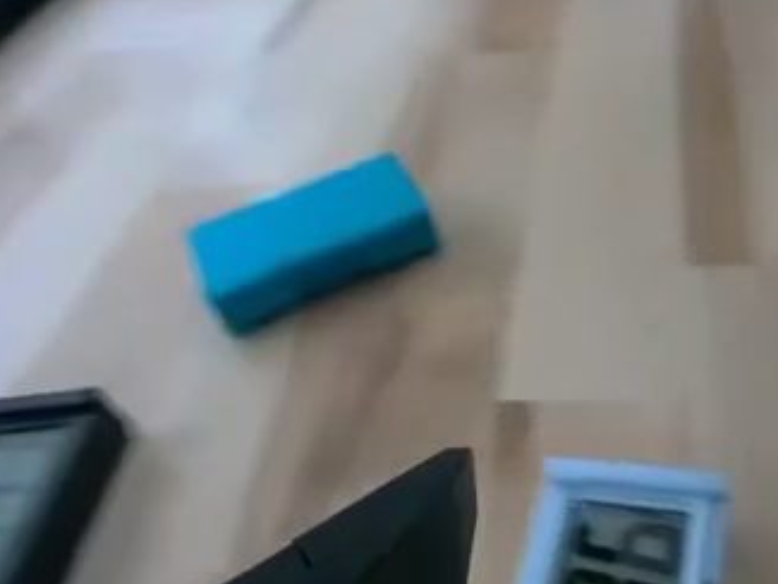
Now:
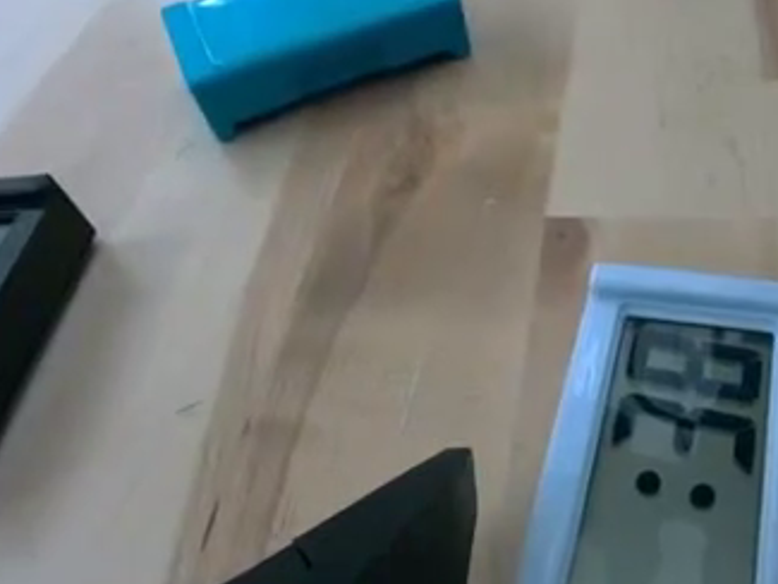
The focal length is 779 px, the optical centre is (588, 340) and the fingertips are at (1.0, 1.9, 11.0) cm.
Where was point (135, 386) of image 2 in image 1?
[162, 565]
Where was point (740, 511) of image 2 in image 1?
out of view
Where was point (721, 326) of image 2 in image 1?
[648, 508]
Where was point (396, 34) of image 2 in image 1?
[376, 245]
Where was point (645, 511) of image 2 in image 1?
out of view
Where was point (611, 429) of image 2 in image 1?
out of view
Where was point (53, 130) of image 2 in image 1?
[92, 338]
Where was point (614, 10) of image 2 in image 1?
[562, 204]
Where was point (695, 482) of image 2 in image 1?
out of view
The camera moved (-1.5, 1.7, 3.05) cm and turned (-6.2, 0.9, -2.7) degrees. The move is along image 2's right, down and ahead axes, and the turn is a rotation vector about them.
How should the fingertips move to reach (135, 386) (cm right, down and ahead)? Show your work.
In image 1: (162, 565)
Lens distortion: small
Without the rotation = (162, 565) rotated by (6.2, -0.9, 2.7) degrees = (148, 458)
Shift in y = 458 − 386 = 72 px
Pixels from centre = 458 − 340 = 118 px
Depth = (focal length × move down − pixels from centre × move ahead) / shift = (779 × 1.7 − 118 × 3.05) / 72 = (1324.3 − 359.9) / 72 = 964.4 / 72 = 13.4 cm
Right of the camera = (x − centre x) × depth / focal length = (135 − 588) × 13.4 / 779 = -7.8 cm
Down from the camera = (y − centre y) × depth / focal length = (386 − 340) × 13.4 / 779 = 0.8 cm
From the fingertips = (right, down, depth) − fingertips = (-7.8, 0.8, 13.4) − (1.0, 1.9, 11.0) = (-8.8, -1.1, 2.4) cm
Between the fingers? no
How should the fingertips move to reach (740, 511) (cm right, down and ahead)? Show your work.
In image 1: out of view, so can't triangulate
Depth ≈ 9.7 cm
Right of the camera = (x − centre x) × depth / focal length = (740 − 588) × 9.7 / 779 = 1.9 cm
Down from the camera = (y − centre y) × depth / focal length = (511 − 340) × 9.7 / 779 = 2.1 cm
From the fingertips = (right, down, depth) − fingertips = (1.9, 2.1, 9.7) − (1.0, 1.9, 11.0) = (0.9, 0.2, -1.3) cm
Between the fingers? yes
